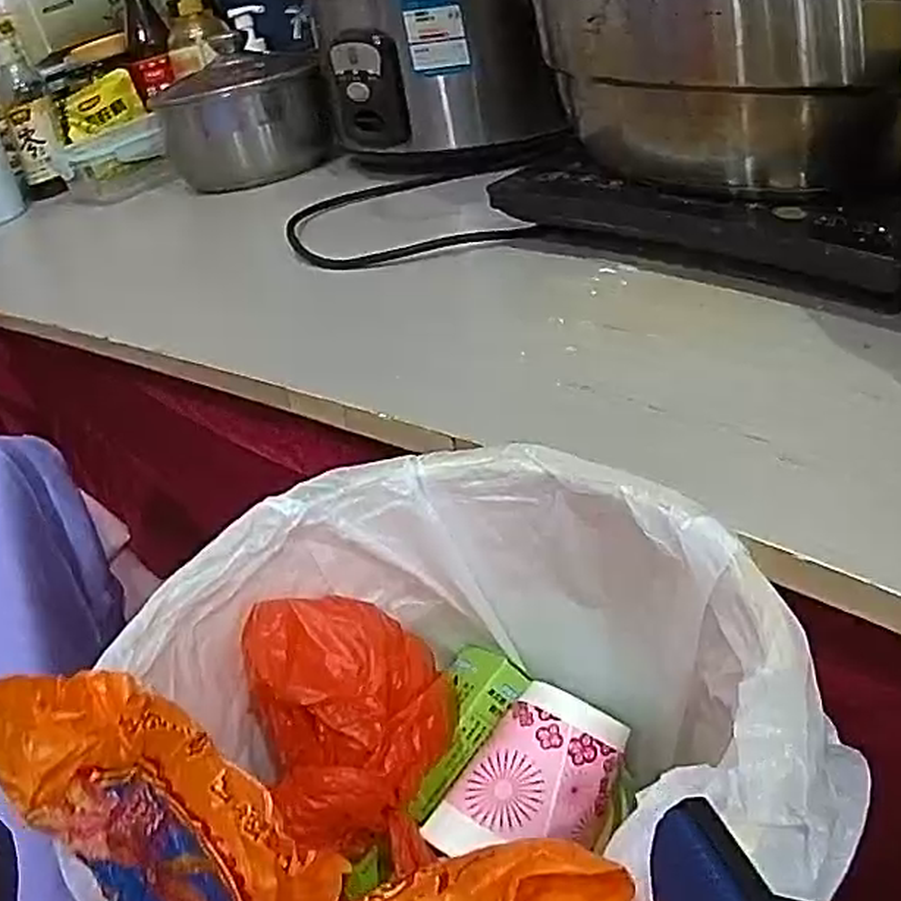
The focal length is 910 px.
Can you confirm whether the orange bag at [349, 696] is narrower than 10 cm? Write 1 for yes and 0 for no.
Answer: 1
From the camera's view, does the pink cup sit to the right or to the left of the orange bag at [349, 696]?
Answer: Right.
